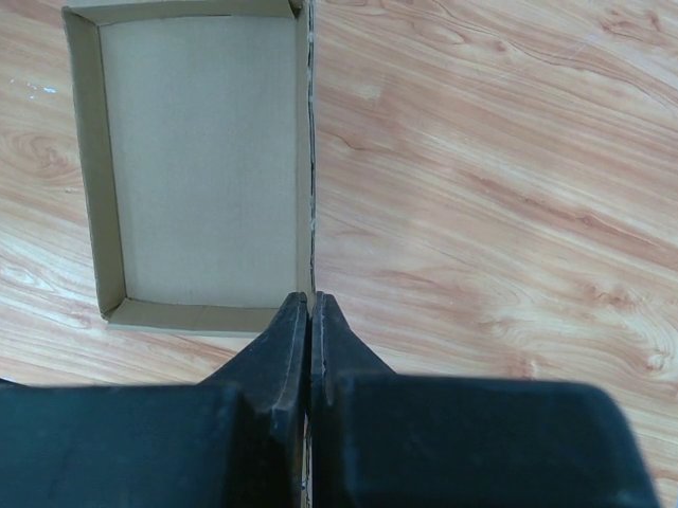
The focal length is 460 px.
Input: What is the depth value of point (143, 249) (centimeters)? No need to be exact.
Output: 31 cm.
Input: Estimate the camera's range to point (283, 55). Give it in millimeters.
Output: 291 mm.
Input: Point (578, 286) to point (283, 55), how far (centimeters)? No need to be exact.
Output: 30 cm.
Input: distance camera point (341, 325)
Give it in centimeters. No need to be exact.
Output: 11 cm.
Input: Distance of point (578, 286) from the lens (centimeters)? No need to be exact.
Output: 39 cm.
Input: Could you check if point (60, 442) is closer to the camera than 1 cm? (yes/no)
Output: No.
